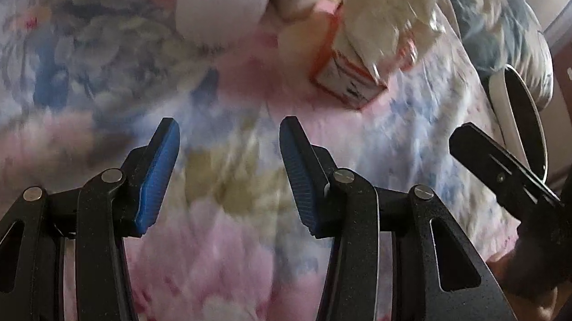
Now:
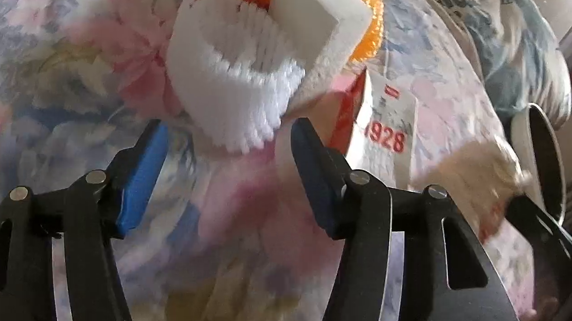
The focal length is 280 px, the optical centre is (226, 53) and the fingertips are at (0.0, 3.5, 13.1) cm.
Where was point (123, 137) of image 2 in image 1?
[153, 24]
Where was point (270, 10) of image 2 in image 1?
out of view
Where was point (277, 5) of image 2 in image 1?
out of view
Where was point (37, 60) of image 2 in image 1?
out of view
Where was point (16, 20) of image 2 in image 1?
out of view
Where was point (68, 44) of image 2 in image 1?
out of view
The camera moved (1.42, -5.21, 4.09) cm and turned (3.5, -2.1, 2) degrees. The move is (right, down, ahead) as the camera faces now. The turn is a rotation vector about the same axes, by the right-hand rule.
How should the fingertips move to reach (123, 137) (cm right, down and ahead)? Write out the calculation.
Match in image 1: (153, 24)
Lens distortion: too large to triangulate
Depth ≈ 14.2 cm
Right of the camera ≈ -5.7 cm
Down from the camera ≈ 4.6 cm
From the fingertips = (right, down, depth) − fingertips = (-5.7, 4.6, 14.2) − (0.0, 3.5, 13.1) = (-5.7, 1.1, 1.1) cm
Is that point where the fingertips would close? no
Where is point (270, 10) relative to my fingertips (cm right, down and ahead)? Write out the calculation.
Match in image 1: out of view, so can't triangulate
Depth ≈ 15.0 cm
Right of the camera = (x − centre x) × depth / focal length = (270 − 226) × 15.0 / 280 = 2.4 cm
Down from the camera = (y − centre y) × depth / focal length = (10 − 53) × 15.0 / 280 = -2.3 cm
From the fingertips = (right, down, depth) − fingertips = (2.4, -2.3, 15.0) − (0.0, 3.5, 13.1) = (2.4, -5.8, 1.9) cm
Is that point where the fingertips would close? no
